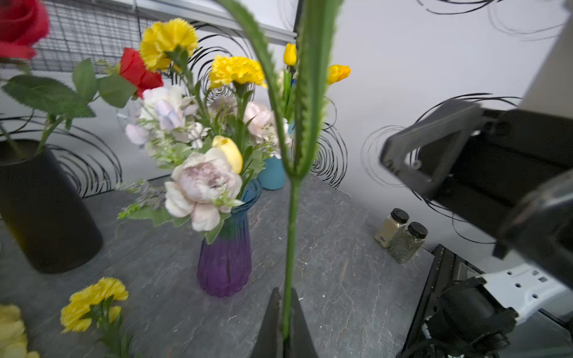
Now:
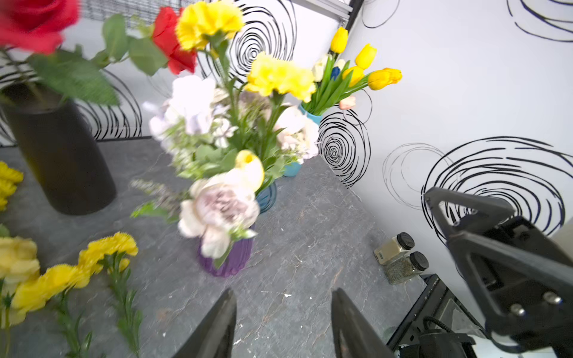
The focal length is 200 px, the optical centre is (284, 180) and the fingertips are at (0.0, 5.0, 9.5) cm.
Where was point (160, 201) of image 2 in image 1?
[145, 197]
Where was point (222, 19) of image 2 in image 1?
[178, 35]
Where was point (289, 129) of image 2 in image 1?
[258, 121]
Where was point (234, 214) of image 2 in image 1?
[217, 181]
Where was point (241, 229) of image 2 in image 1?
[227, 198]
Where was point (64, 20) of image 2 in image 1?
[36, 33]
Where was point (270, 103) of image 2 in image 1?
[235, 99]
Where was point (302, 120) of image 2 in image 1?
[270, 113]
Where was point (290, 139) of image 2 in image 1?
[262, 131]
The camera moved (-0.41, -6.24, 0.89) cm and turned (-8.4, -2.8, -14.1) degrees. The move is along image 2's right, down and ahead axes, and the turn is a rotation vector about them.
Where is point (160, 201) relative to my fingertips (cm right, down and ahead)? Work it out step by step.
Match in image 1: (145, 197)
Lens distortion: small
Without the rotation = (145, 197) rotated by (8.4, 2.8, 14.1) degrees = (161, 135)
Parallax in y = 135 - 201 = -66 px
Pixels from centre = 135 - 180 = -45 px
Depth = (focal length * move down - pixels from centre * move ahead) / parallax = (200 * (-6.24) - (-45) * 0.89) / (-66) = (-1248 - (-40.05)) / (-66) = -1207.95 / (-66) = 18.3 cm
Right of the camera = (x - centre x) * depth / focal length = (160 - 284) * 18.3 / 200 = -11.3 cm
Down from the camera = (y - centre y) * depth / focal length = (201 - 180) * 18.3 / 200 = 1.9 cm
Offset = (right, down, depth) - fingertips = (-11.3, 1.9, 18.3) - (0.0, 5.0, 9.5) = (-11.3, -3.1, 8.8) cm
Would closing now pinch that exact spot? no
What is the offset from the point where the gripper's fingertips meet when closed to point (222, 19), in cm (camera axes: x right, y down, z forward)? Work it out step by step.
Match in image 1: (178, 35)
Lens distortion: small
Without the rotation = (178, 35) rotated by (8.4, 2.8, 14.1) degrees = (223, -36)
Parallax in y = -36 - 19 = -55 px
Pixels from centre = -36 - 180 = -216 px
Depth = (focal length * move down - pixels from centre * move ahead) / parallax = (200 * (-6.24) - (-216) * 0.89) / (-55) = (-1248 - (-192.24)) / (-55) = -1055.76 / (-55) = 19.2 cm
Right of the camera ≈ -6.0 cm
Down from the camera ≈ -14.5 cm
Offset = (right, down, depth) - fingertips = (-6.0, -14.5, 19.2) - (0.0, 5.0, 9.5) = (-6.0, -19.5, 9.7) cm
Would closing now pinch that exact spot? no
